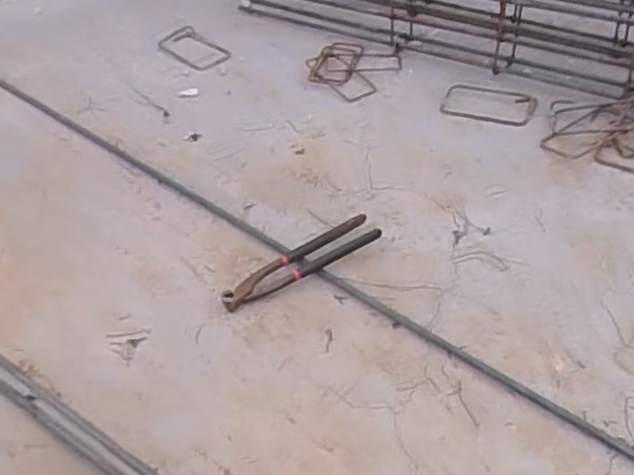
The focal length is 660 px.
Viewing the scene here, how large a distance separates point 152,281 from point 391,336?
0.346m

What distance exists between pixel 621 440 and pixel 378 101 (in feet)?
2.521

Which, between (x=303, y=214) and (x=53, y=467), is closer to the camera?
(x=53, y=467)

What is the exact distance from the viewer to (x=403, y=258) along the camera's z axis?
2.934 feet

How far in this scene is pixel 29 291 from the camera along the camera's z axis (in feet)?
3.086

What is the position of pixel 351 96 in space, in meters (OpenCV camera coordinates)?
(0.066, -0.272, 1.256)

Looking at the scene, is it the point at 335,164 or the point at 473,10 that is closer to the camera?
the point at 335,164

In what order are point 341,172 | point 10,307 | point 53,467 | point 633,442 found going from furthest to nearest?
point 341,172 > point 10,307 > point 53,467 > point 633,442

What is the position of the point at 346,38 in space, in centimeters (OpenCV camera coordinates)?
(6.6, -43.7, 143.2)

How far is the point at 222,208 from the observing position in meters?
1.025

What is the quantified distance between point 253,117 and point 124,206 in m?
0.307

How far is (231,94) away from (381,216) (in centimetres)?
48.4

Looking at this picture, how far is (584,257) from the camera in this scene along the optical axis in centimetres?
84.1

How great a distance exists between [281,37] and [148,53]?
320mm

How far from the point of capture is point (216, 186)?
1075 mm

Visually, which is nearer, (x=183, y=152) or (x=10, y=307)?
(x=10, y=307)

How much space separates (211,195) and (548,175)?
1.738 ft

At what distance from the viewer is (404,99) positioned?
3.998 ft

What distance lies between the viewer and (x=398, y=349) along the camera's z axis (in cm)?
78.0

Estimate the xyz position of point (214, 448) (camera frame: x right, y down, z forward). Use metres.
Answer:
(-0.108, 0.225, 0.713)

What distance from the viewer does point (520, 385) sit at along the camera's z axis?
2.363 feet

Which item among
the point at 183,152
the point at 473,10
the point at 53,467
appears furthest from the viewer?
the point at 473,10

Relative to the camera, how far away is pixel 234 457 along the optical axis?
2.303 ft
